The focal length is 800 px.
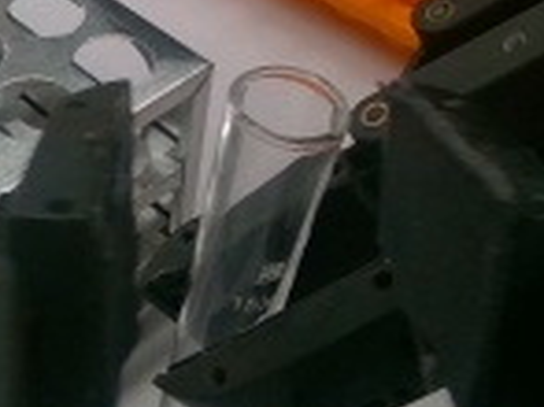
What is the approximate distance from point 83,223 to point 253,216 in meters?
0.031

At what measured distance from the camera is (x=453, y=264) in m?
0.081

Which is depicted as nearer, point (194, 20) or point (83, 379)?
point (83, 379)

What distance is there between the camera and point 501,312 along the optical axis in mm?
73

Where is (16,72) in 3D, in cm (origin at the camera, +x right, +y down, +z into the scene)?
(-5.5, -2.8, 16.5)

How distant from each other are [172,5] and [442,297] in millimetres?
248

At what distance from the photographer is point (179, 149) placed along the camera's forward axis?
7.46 inches

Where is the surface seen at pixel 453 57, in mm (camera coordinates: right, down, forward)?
(30, -25, 138)

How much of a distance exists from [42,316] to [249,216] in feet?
0.107

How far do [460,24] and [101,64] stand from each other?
0.079 metres

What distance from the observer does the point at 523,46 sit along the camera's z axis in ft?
0.427

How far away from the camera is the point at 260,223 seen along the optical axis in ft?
0.337

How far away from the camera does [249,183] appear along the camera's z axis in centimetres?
10.0

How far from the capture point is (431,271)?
85 mm

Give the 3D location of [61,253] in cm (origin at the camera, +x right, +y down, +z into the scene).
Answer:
(-2.0, 0.5, 7.6)

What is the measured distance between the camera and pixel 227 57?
293 mm

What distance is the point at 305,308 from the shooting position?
10.2 centimetres

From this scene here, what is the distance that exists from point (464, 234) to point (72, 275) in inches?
1.47
